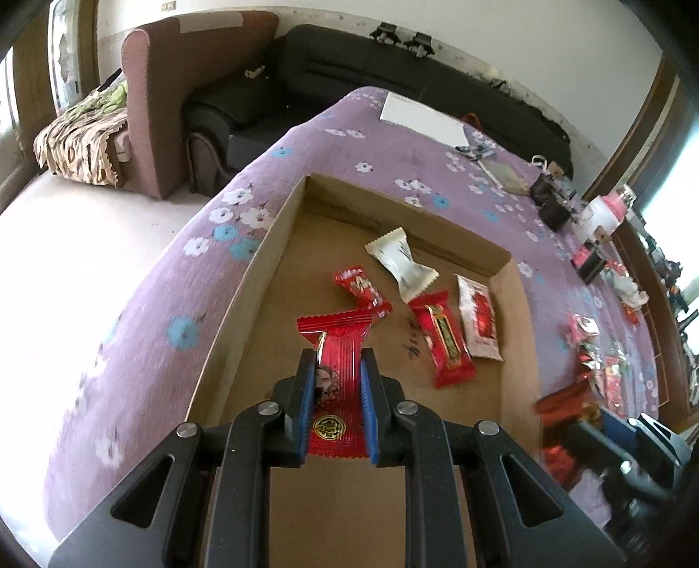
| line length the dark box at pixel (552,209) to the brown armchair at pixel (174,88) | 129.9 cm |
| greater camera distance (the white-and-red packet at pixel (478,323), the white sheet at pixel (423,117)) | The white sheet |
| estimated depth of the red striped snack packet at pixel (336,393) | 10.2 cm |
